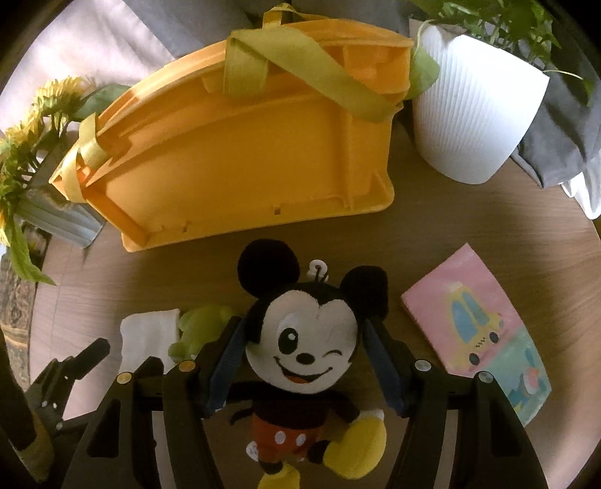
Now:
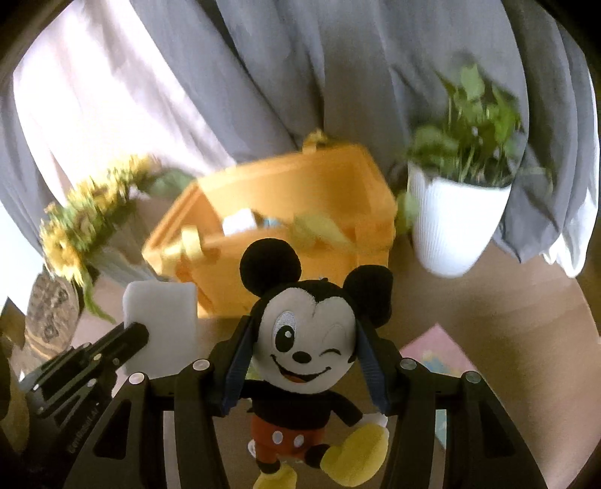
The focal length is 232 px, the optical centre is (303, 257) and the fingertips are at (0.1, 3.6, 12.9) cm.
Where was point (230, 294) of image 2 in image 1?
[161, 211]
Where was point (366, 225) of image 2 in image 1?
[363, 51]
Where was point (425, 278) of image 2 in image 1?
[430, 181]
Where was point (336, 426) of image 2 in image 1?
[334, 422]
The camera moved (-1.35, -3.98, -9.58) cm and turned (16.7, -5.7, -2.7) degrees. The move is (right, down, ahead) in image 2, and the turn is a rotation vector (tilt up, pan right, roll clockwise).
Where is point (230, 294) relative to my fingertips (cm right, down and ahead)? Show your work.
Match in image 1: (161, 211)
Lens distortion: too large to triangulate
Estimated depth ≈ 29.3 cm
Right of the camera ≈ -9.6 cm
Down from the camera ≈ 4.9 cm
Offset = (right, down, depth) - fingertips = (-9.6, 4.9, 29.3) - (0.1, 3.6, 12.9) = (-9.7, 1.3, 16.4) cm
Is that point where the fingertips would close? no
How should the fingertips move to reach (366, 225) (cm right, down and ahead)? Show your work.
Match in image 1: (363, 51)
Lens distortion: too large to triangulate
Estimated depth ≈ 18.4 cm
Right of the camera ≈ 5.2 cm
Down from the camera ≈ -2.7 cm
Offset = (right, down, depth) - fingertips = (5.2, -2.7, 18.4) - (0.1, 3.6, 12.9) = (5.1, -6.3, 5.5) cm
Is that point where the fingertips would close? no
